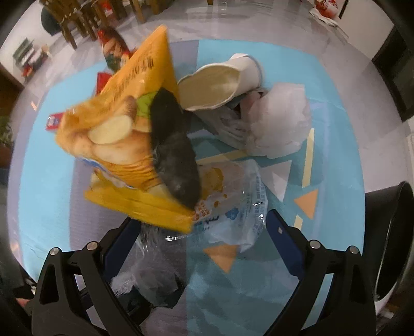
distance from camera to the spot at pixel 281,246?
8.4 cm
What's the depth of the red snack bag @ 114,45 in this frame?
12.9 cm
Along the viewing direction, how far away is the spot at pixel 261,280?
12.4 cm
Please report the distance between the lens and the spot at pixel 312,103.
16.7 cm
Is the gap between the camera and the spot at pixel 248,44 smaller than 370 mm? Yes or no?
yes
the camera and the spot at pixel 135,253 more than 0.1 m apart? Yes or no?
yes
